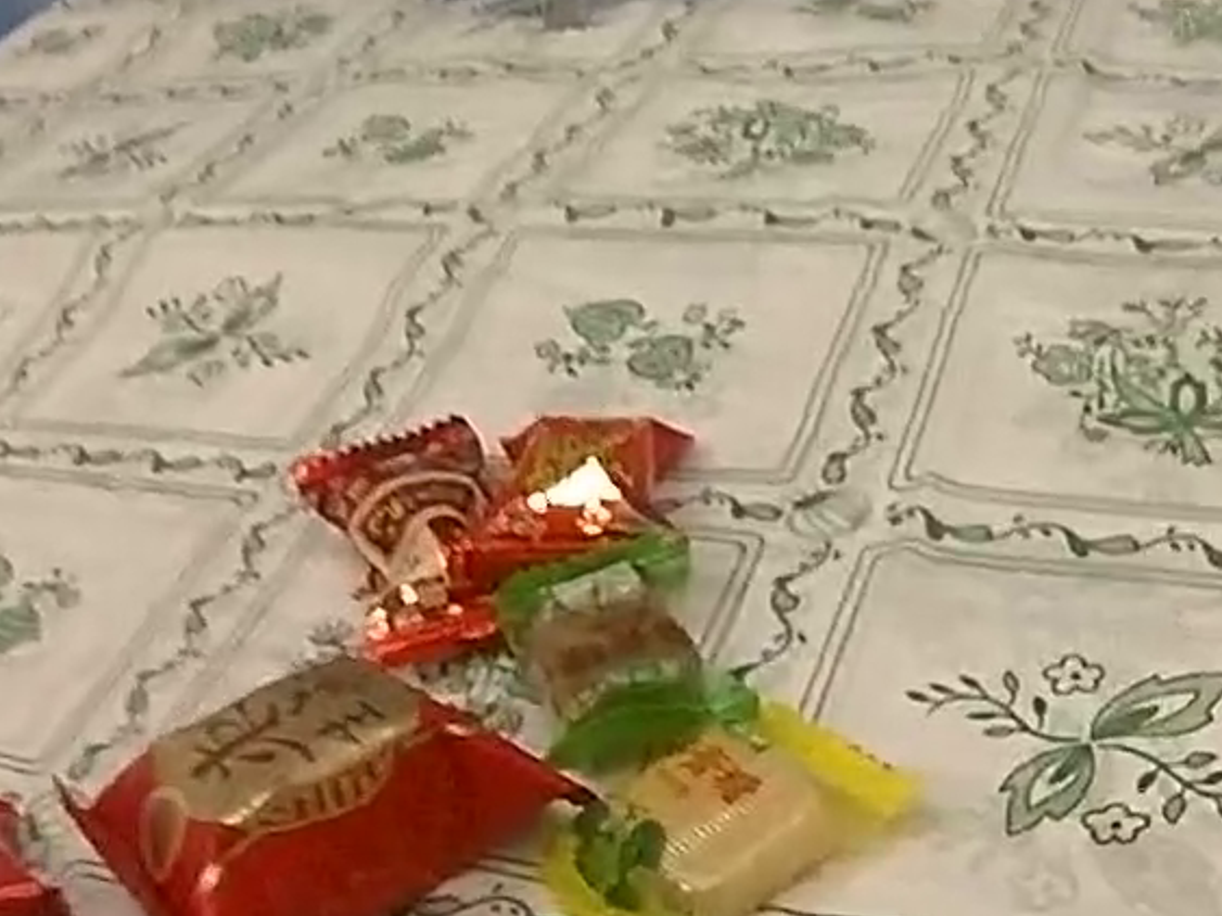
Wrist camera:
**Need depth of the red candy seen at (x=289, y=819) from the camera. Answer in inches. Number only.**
7.4

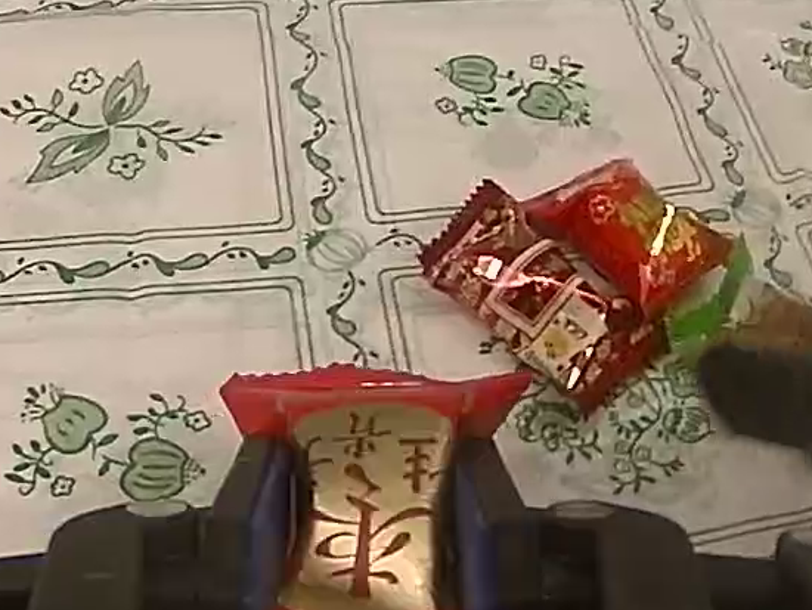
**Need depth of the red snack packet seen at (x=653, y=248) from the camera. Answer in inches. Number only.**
8.6

